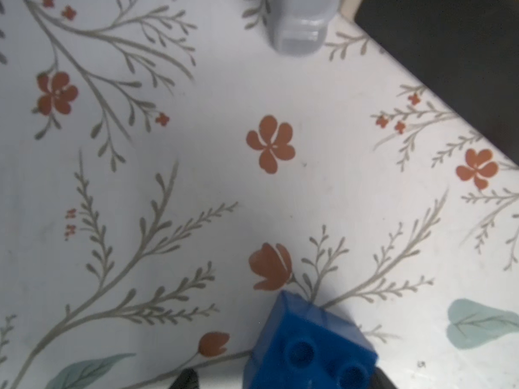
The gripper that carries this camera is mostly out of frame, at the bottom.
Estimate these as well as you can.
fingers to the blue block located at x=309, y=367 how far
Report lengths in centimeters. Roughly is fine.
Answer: Right now, the blue block located at x=309, y=367 is 2 centimeters from the gripper tips.
